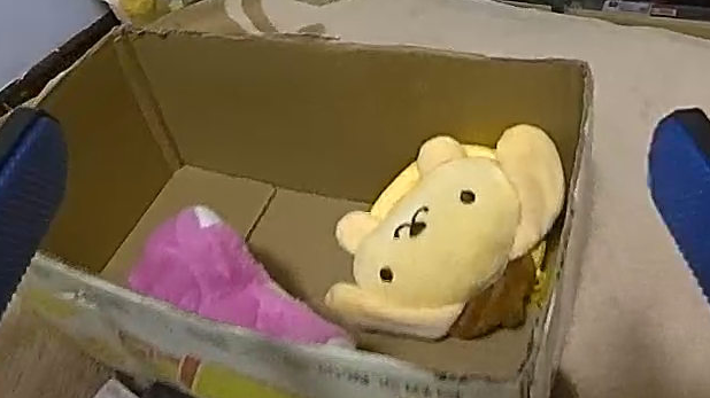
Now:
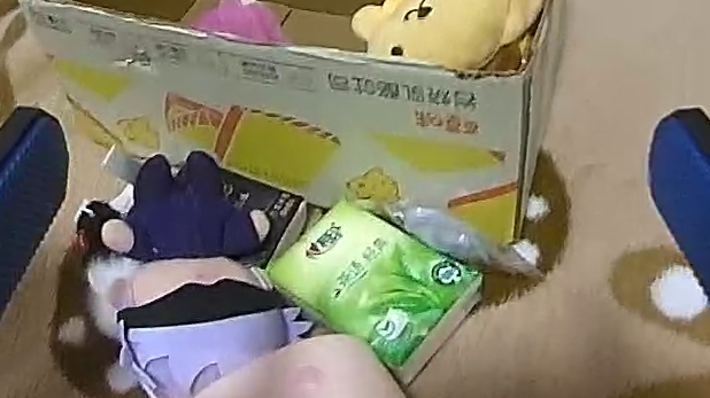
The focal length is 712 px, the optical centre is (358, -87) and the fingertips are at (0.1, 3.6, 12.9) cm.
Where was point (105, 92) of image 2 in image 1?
[57, 311]
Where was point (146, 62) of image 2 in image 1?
[90, 302]
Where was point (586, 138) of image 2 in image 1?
[610, 348]
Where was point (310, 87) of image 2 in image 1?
[267, 362]
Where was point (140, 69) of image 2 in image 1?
[86, 305]
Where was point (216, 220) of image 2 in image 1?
out of view
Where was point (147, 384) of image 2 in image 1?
out of view
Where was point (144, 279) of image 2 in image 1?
out of view
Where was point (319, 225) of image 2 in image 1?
out of view
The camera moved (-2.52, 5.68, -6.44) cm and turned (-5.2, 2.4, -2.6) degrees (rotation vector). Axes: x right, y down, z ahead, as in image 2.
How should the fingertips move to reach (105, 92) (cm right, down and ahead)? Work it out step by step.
Match in image 1: (57, 311)
Lens distortion: too large to triangulate
Depth ≈ 33.1 cm
Right of the camera ≈ -12.7 cm
Down from the camera ≈ 9.0 cm
From the fingertips = (right, down, depth) - fingertips = (-12.7, 9.0, 33.1) - (0.1, 3.6, 12.9) = (-12.8, 5.4, 20.2) cm
Between the fingers? no
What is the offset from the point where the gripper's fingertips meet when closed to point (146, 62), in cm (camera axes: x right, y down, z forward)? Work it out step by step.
Match in image 1: (90, 302)
Lens distortion: too large to triangulate
Depth ≈ 30.1 cm
Right of the camera ≈ -9.4 cm
Down from the camera ≈ 6.6 cm
From the fingertips = (right, down, depth) - fingertips = (-9.4, 6.6, 30.1) - (0.1, 3.6, 12.9) = (-9.5, 3.0, 17.2) cm
Between the fingers? no
